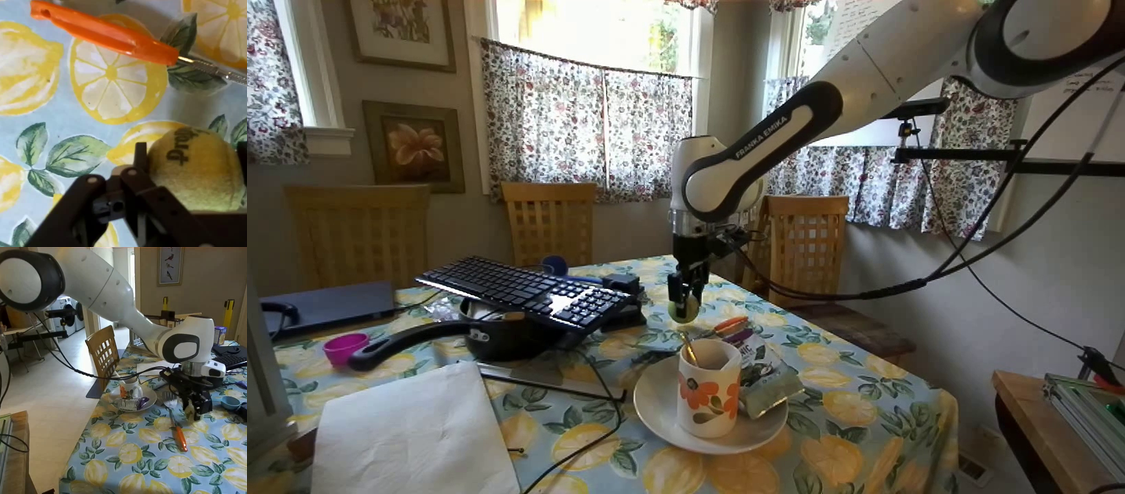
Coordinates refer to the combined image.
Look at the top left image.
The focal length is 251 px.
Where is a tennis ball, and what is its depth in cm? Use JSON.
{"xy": [197, 171], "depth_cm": 14.2}
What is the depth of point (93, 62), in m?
0.19
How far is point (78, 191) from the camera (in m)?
0.11
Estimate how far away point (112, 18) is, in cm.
17.7
